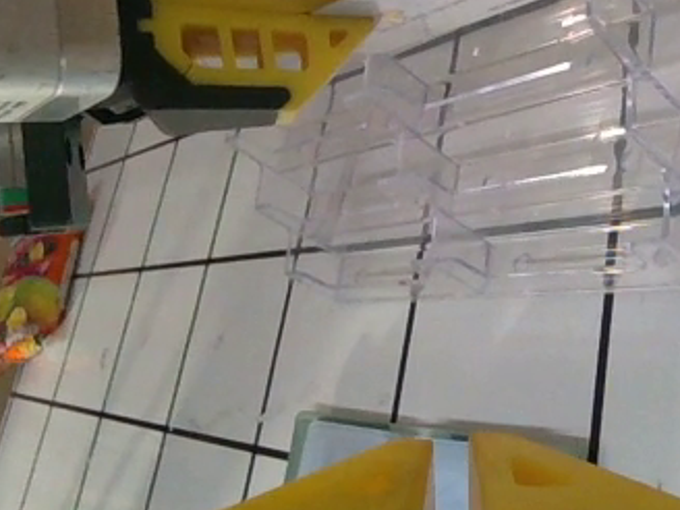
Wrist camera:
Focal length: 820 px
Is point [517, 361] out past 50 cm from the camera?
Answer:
no
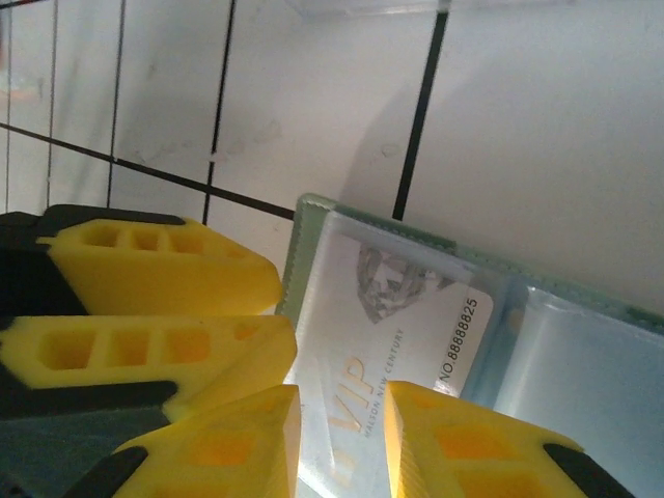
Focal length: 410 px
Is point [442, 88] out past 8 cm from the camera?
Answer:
yes
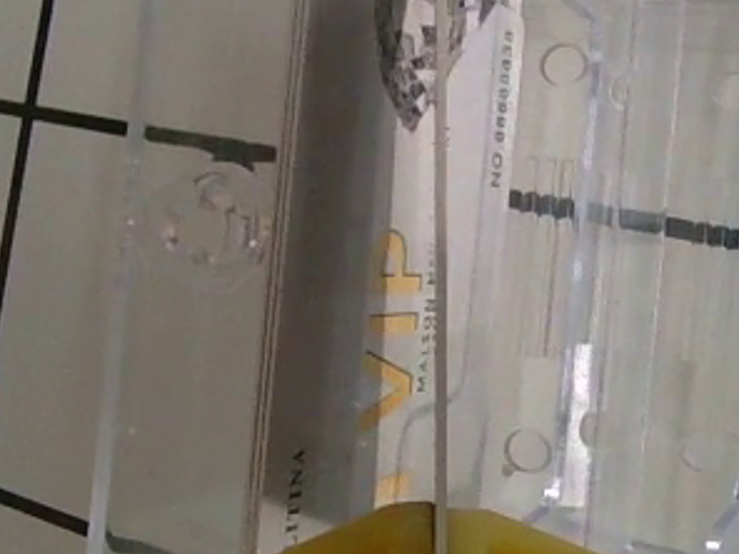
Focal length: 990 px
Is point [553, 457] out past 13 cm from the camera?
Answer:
yes
